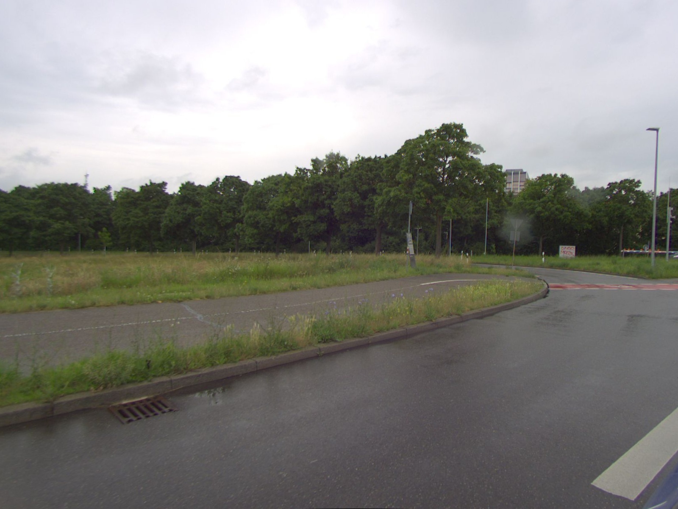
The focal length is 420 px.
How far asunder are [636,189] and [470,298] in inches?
2516

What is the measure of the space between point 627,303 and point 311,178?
40.9 metres

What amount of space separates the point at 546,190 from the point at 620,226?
40.3ft

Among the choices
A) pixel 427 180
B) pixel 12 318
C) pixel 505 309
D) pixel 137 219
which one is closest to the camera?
pixel 12 318

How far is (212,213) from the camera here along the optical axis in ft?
229

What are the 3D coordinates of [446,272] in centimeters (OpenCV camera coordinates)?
(558, 90, 2151)

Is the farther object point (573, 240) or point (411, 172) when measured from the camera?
point (573, 240)

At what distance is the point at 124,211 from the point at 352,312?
83710 millimetres

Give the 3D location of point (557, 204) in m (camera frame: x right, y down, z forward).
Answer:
(31.20, -6.84, 58.53)

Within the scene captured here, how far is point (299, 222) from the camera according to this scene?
51.8 meters

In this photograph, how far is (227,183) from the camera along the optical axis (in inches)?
2768

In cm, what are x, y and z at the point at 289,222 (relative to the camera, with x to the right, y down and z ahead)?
(-602, -367, 5128)

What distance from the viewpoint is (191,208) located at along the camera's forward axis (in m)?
74.1

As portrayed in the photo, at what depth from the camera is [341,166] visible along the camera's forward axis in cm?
5097

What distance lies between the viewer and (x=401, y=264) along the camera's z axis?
20953 mm

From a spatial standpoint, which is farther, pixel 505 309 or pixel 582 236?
pixel 582 236

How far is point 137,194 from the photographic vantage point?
81.0 meters

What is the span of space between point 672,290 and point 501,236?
62.9m

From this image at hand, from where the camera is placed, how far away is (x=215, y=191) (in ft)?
230

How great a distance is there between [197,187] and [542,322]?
2960 inches

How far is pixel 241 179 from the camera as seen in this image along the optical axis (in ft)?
236

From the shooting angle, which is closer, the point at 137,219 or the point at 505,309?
the point at 505,309

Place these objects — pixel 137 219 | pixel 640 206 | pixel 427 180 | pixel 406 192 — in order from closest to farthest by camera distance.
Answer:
pixel 427 180
pixel 406 192
pixel 640 206
pixel 137 219
